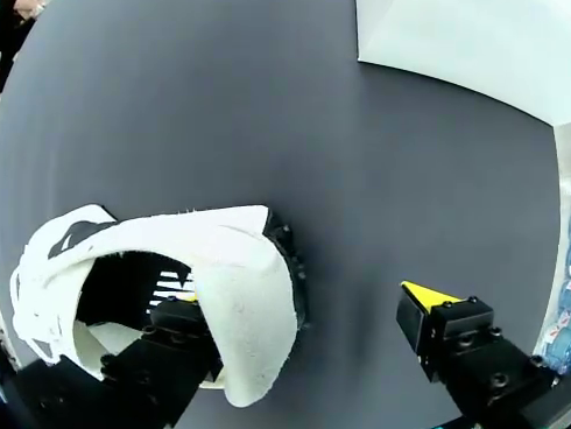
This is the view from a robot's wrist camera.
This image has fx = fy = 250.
From this vantage point, how far off is point x=282, y=405?
Options: 86 mm | 177 mm
177 mm
Quick check: how far is the shoe located at x=226, y=282 from point x=304, y=156?
Options: 187 mm | 120 mm | 293 mm | 77 mm
120 mm
Report the depth value at the shoe located at x=226, y=282.
Options: 9 mm | 72 mm | 18 mm | 37 mm
72 mm
